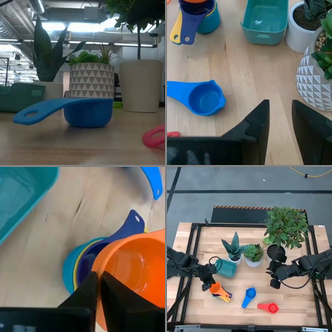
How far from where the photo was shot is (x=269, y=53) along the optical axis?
35.4cm

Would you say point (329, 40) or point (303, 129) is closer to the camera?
point (303, 129)

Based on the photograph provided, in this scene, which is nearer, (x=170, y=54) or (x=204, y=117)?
(x=204, y=117)

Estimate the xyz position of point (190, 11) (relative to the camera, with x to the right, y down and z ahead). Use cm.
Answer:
(-13.4, -16.3, 35.6)

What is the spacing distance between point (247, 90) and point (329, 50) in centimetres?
17.5

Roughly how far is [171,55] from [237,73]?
0.552ft

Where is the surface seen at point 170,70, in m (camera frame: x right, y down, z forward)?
(-0.177, -0.028, 0.358)

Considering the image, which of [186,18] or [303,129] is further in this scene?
[186,18]

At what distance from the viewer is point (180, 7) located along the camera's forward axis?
1.109 ft

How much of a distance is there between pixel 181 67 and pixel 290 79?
24.8cm

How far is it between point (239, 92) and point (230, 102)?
0.093 feet

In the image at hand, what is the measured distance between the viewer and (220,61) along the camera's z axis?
0.354 metres

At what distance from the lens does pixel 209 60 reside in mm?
358

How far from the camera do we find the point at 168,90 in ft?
1.012

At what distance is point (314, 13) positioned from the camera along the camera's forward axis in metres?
0.270

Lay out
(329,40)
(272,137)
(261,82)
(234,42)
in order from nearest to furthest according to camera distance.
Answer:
1. (329,40)
2. (272,137)
3. (261,82)
4. (234,42)

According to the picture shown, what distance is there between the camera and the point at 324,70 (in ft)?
0.645

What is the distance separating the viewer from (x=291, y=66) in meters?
0.331

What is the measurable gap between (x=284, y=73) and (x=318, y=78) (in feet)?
0.408

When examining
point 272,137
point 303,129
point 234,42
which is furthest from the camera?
point 234,42

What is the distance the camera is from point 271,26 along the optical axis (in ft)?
1.259

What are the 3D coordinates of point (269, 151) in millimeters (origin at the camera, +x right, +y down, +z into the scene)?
(35, 121, 253)

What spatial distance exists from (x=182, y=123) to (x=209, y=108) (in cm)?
5.7
